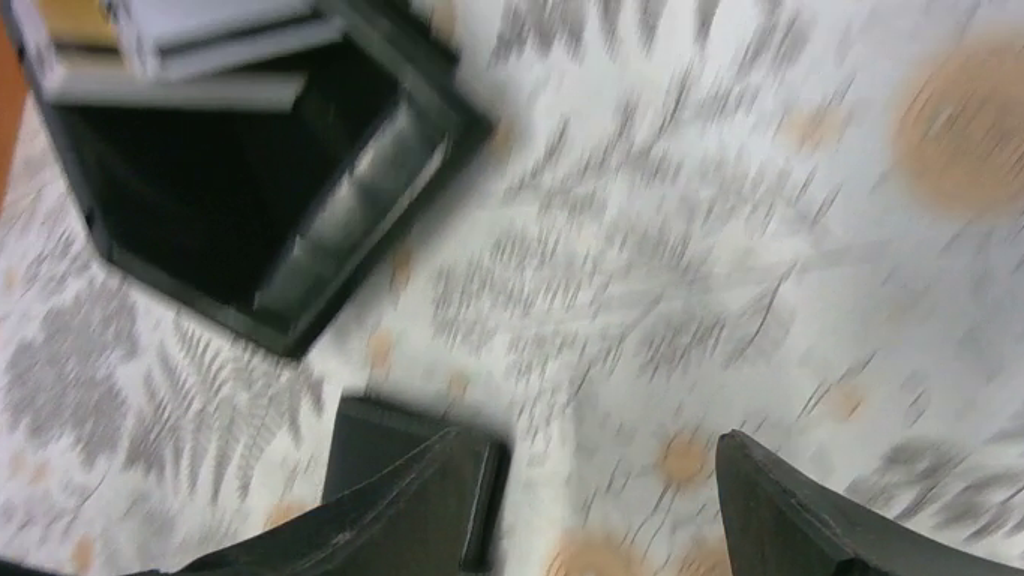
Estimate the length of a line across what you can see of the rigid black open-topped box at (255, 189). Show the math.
Real size ≈ 13.2 cm
Edges: (87, 225), (483, 141)
Size in the image = sqrt((483 - 87)^2 + (225 - 141)^2) = 405 px
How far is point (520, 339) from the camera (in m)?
0.224
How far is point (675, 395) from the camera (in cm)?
19.7
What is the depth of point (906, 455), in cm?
16.7
